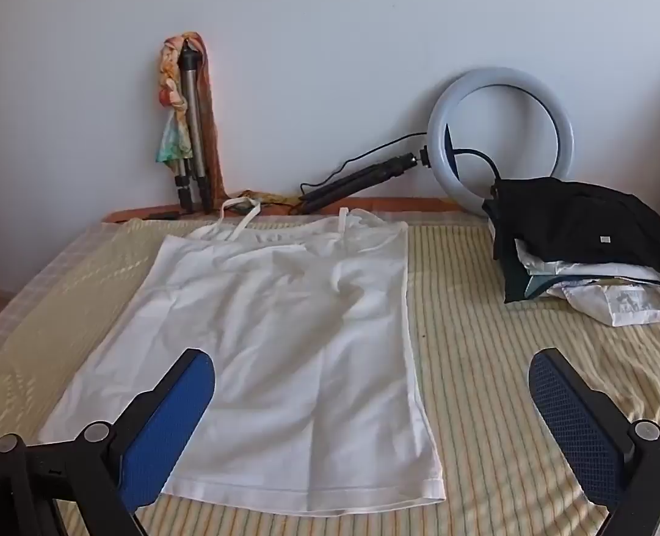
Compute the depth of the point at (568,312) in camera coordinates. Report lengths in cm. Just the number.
34.9
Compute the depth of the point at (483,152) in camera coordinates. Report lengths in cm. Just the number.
57.4
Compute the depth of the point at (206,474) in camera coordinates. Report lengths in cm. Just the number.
24.6
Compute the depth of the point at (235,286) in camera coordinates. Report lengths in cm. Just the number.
45.1
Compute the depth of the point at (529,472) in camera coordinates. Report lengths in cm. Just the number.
21.7
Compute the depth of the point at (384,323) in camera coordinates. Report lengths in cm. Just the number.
36.6
